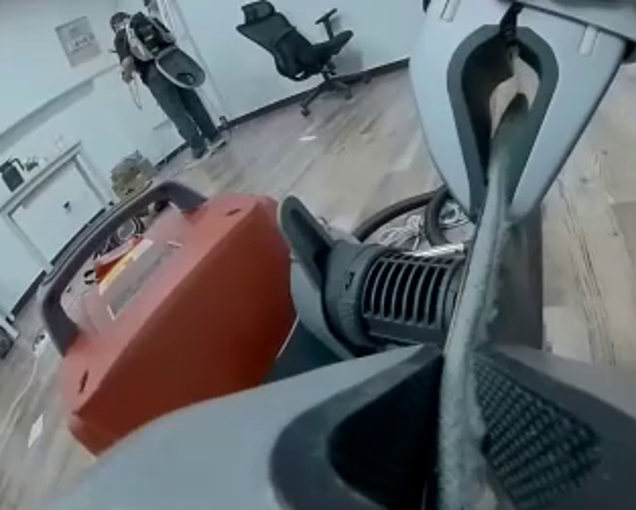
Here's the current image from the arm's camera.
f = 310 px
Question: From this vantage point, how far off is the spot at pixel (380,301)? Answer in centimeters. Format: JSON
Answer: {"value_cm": 15.7}

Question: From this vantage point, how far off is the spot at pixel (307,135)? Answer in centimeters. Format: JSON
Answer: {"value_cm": 194.9}

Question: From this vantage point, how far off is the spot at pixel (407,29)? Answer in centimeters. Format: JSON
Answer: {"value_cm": 202.9}

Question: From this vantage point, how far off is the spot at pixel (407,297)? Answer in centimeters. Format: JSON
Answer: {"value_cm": 14.8}

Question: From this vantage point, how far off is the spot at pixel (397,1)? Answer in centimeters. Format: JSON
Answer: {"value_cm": 189.6}

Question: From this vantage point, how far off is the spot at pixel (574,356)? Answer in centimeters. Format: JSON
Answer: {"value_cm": 36.1}

